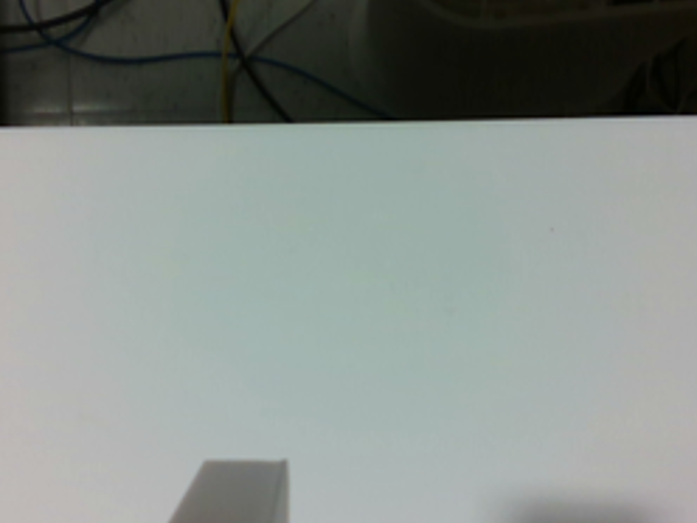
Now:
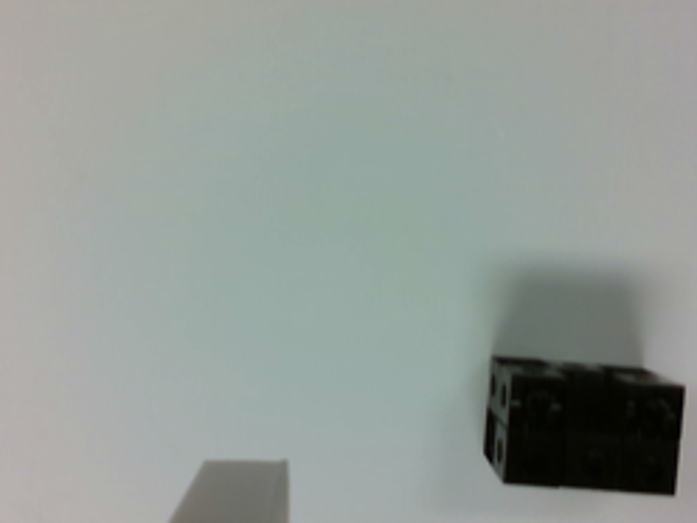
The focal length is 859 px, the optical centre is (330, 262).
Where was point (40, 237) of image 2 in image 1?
[45, 481]
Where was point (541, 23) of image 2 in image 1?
[540, 262]
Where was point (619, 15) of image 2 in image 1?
[617, 254]
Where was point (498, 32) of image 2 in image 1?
[498, 271]
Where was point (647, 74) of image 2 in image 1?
[647, 311]
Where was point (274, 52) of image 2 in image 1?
[277, 292]
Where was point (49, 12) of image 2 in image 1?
[55, 258]
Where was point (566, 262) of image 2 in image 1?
[572, 498]
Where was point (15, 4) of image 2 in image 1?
[22, 251]
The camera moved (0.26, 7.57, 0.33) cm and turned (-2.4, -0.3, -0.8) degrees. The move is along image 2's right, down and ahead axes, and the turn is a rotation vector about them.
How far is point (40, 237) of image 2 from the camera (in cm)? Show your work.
Same point in image 1: (45, 481)
Lens distortion: small
Corrected for the turn = (45, 481) rotated by (2.4, 0.3, 0.8) degrees = (50, 439)
Shift in y = 439 - 237 = 202 px
Pixels from centre = 439 - 262 = 177 px
Depth = (focal length × move down - pixels from centre × move ahead) / shift = (859 × 7.57 - 177 × 0.33) / 202 = (6502.63 - 58.41) / 202 = 6444.22 / 202 = 31.9 cm
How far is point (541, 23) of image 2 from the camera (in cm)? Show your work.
Same point in image 1: (540, 262)
Lens distortion: small
Corrected for the turn = (540, 262) rotated by (2.4, 0.3, 0.8) degrees = (545, 229)
Shift in y = 229 - 23 = 206 px
Pixels from centre = 229 - 262 = -33 px
Depth = (focal length × move down - pixels from centre × move ahead) / shift = (859 × 7.57 - (-33) × 0.33) / 206 = (6502.63 - (-10.89)) / 206 = 6513.52 / 206 = 31.6 cm
